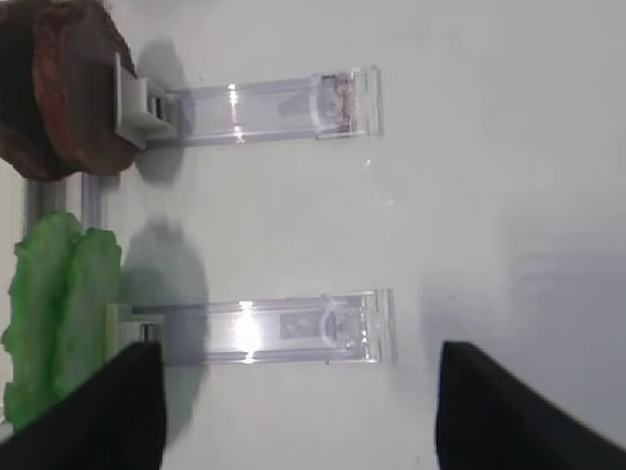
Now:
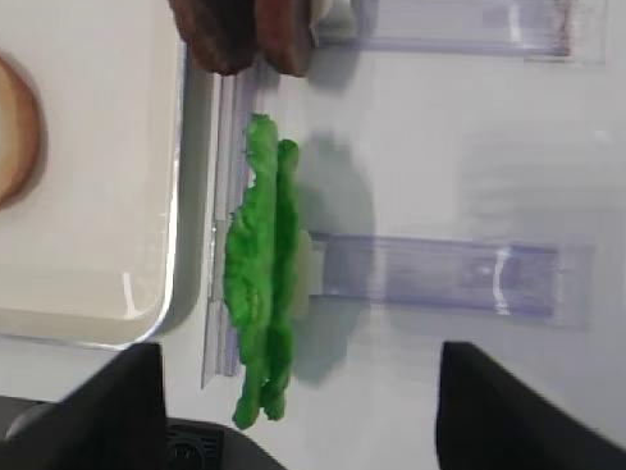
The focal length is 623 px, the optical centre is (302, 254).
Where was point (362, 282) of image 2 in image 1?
[202, 346]
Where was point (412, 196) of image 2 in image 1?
[237, 265]
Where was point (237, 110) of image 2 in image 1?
[85, 208]
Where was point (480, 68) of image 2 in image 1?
[281, 151]
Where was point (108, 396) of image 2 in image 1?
on the gripper
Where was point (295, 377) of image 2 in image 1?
hidden
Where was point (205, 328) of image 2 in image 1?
hidden
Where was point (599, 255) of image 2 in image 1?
[399, 298]
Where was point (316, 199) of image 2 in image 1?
[157, 276]
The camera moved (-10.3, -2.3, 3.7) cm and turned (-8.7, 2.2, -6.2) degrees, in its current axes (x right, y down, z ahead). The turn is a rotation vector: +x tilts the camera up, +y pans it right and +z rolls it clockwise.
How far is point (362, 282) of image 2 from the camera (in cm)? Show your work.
In image 1: (202, 346)
Lens distortion: small
Without the rotation = (202, 346) rotated by (8.7, -2.2, 6.2) degrees = (174, 239)
Parallax in x = 174 - 362 = -188 px
Pixels from centre = 174 - 302 = -128 px
Depth = (focal length * move right - pixels from centre * move ahead) / parallax = (623 * (-10.3) - (-128) * 3.7) / (-188) = (-6416.9 - (-473.6)) / (-188) = -5943.3 / (-188) = 31.6 cm
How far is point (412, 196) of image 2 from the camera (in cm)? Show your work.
In image 1: (237, 265)
Lens distortion: small
Without the rotation = (237, 265) rotated by (8.7, -2.2, 6.2) degrees = (216, 161)
Parallax in x = 216 - 412 = -196 px
Pixels from centre = 216 - 302 = -86 px
Depth = (focal length * move right - pixels from centre * move ahead) / parallax = (623 * (-10.3) - (-86) * 3.7) / (-196) = (-6416.9 - (-318.2)) / (-196) = -6098.7 / (-196) = 31.1 cm
